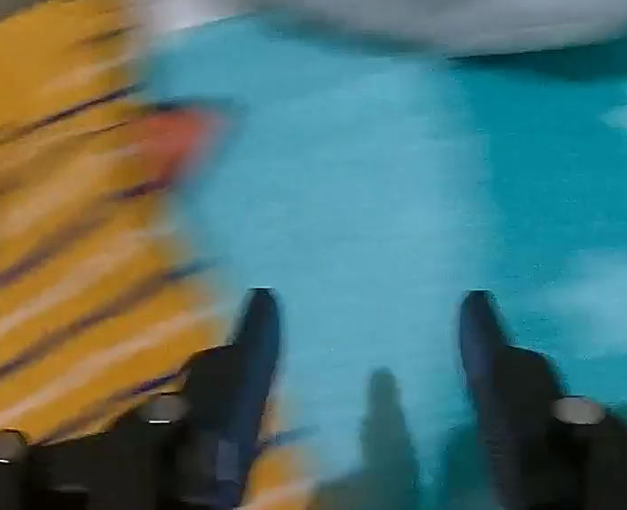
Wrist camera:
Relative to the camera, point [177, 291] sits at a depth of 28.6 cm.
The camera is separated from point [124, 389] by 26.8 cm.
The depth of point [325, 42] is 34.1 cm.
